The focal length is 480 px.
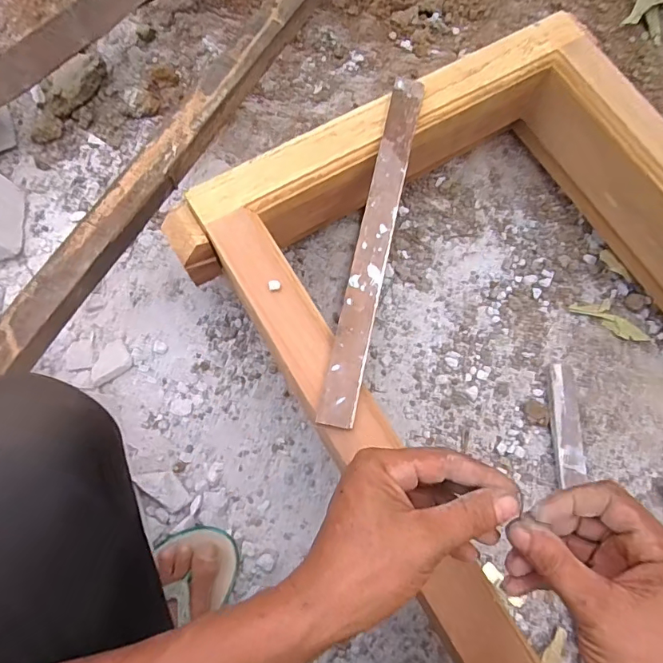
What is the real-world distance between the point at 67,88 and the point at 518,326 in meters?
0.72

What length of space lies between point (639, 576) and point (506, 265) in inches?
17.79

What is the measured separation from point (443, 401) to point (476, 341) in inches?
3.54

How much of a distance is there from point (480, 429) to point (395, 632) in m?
0.25

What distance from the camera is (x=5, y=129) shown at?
2.291 feet

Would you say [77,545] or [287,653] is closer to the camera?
[287,653]

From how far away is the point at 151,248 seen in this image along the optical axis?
26.35 inches

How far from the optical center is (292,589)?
10.23 inches

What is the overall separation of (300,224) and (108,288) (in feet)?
0.95

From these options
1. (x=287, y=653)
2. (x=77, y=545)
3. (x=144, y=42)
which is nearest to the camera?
(x=287, y=653)

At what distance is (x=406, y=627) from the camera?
556 millimetres

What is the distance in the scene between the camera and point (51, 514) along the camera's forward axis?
0.26 meters

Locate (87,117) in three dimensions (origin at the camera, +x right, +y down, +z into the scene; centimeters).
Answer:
(-37.0, -32.6, 73.6)

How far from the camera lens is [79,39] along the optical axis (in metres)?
0.62

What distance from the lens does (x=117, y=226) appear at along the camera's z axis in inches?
21.27

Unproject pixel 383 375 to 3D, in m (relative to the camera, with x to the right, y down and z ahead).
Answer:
(0.066, 0.056, 0.612)

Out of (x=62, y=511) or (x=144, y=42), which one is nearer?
(x=62, y=511)

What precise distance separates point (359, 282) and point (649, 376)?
39.3cm

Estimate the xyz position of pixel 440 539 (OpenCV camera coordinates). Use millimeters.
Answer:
(59, 113, 262)

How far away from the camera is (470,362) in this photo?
625mm

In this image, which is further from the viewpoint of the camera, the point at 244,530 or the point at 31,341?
the point at 244,530

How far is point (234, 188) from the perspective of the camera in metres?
0.49

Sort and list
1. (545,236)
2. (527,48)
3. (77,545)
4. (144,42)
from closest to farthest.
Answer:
(77,545) < (527,48) < (545,236) < (144,42)
